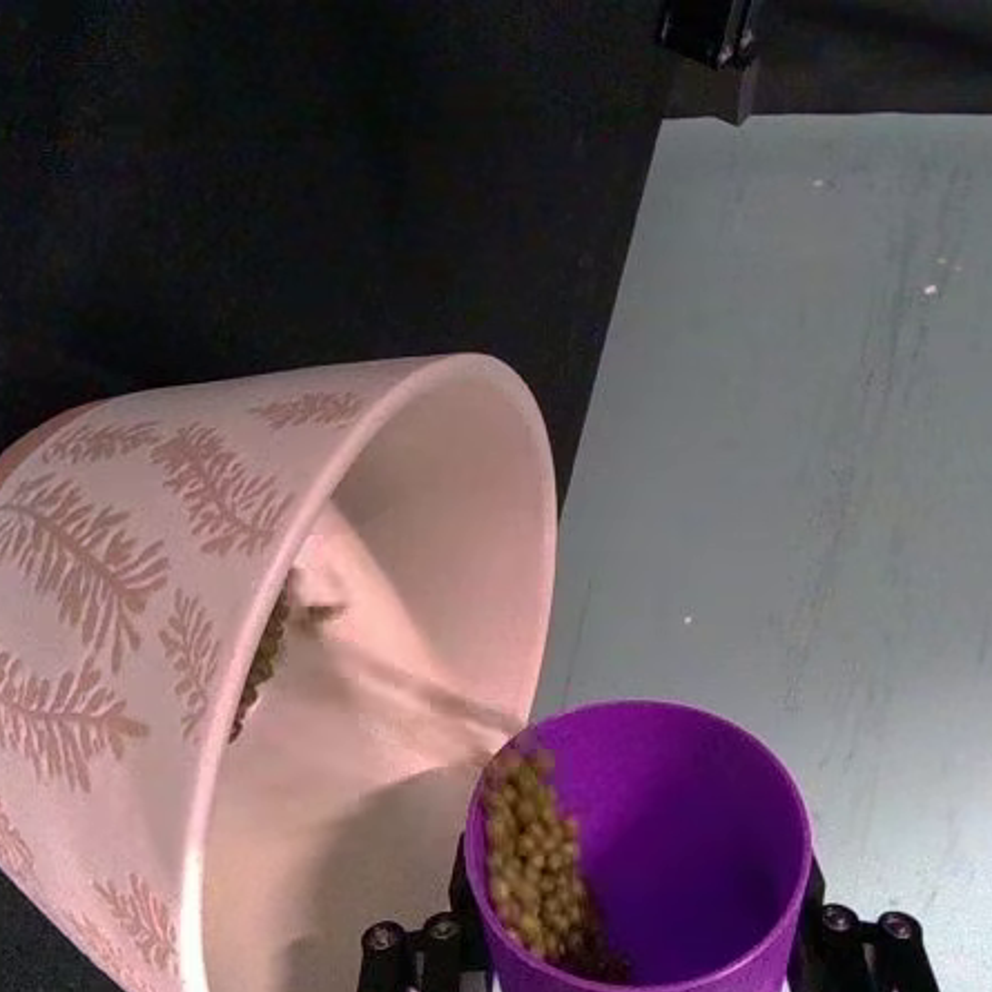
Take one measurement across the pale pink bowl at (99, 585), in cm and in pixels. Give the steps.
Physical size ≈ 10.9 cm
Opposite edges: (53, 919), (439, 357)
Size in pixels = √((439 − 53)² + (919 − 357)²) = 682 px
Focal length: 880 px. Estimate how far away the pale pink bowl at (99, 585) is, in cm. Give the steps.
Distance = focal length × physical size ÷ size in pixels = 880 × 10.9 ÷ 682 = 14.1 cm
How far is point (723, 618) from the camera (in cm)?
74.1
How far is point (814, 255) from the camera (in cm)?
77.1
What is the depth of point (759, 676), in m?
0.726
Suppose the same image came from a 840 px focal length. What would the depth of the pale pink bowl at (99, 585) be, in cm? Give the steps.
Distance = focal length × physical size ÷ size in pixels = 840 × 10.9 ÷ 682 = 13.4 cm
